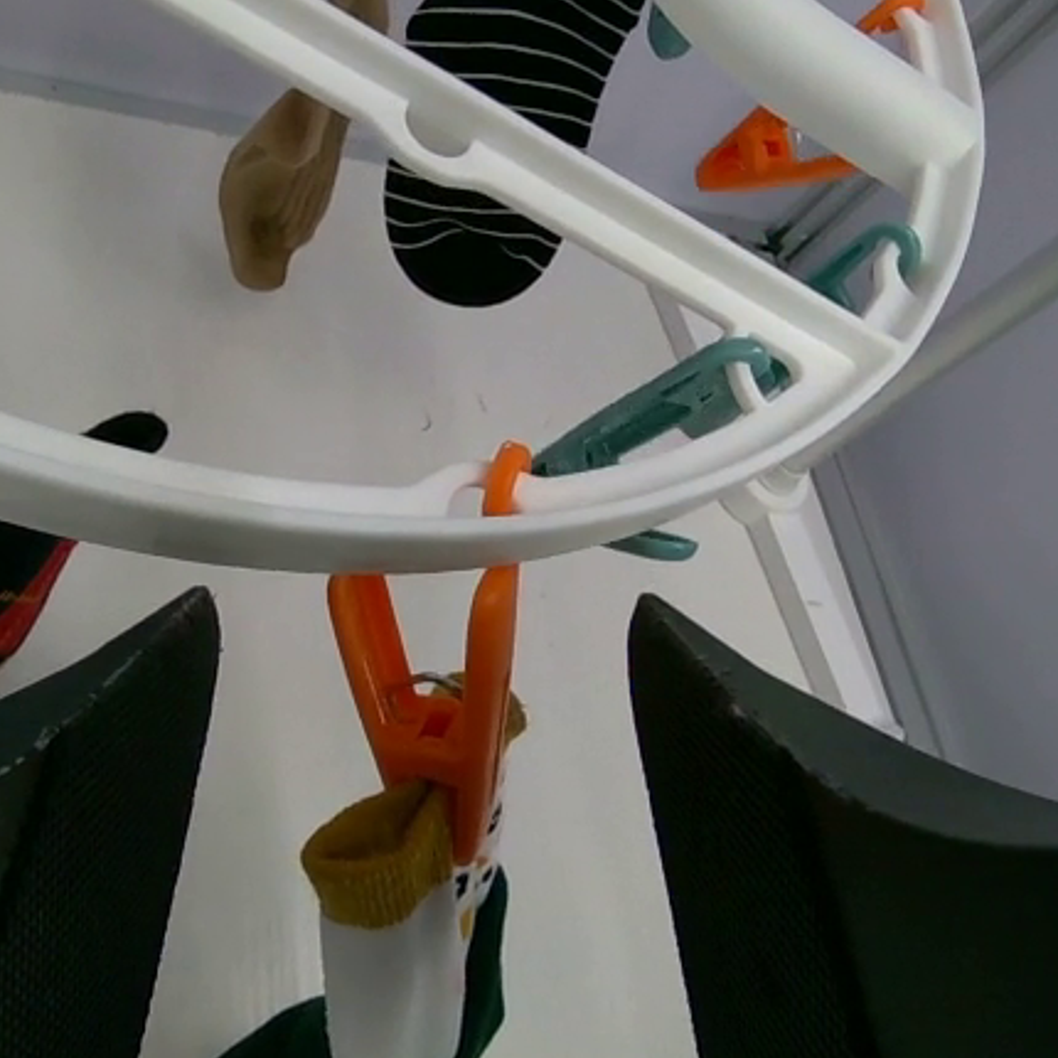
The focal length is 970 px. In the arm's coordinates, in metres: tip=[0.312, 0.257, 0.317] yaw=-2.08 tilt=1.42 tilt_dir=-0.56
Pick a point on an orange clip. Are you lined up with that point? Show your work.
Orange clip: pixel (754, 158)
Going straight down, the gripper lands at: (167, 891)
Error right in the image ≈ 0.101 m
Error up in the image ≈ 0.162 m
Image right, in the arm's axes = (cos(yaw), sin(yaw)) = (cos(-2.08), sin(-2.08)) = (-0.487, -0.873)
Image up, in the arm's axes = (-sin(yaw), cos(yaw)) = (0.873, -0.487)
Move = error right × image right + error up × image up = 0.101 × (-0.487, -0.873) + 0.162 × (0.873, -0.487) = (0.092, -0.167) m
Goal = tip + move = (0.312, 0.257) + (0.092, -0.167) = (0.404, 0.090) m
Length of the move = √(0.092² + (-0.167)²) = 0.191 m
Lined up (within 0.02 m)? 0.191 ≥ 0.02, so no
